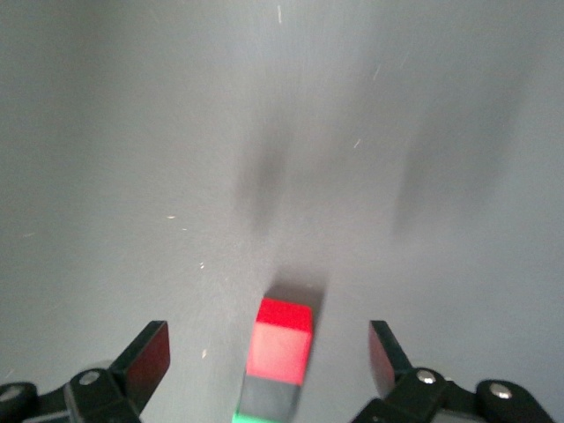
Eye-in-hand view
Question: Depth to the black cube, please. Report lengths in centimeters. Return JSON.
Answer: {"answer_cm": 25.4}

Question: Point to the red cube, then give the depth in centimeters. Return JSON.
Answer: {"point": [282, 348], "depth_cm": 21.6}

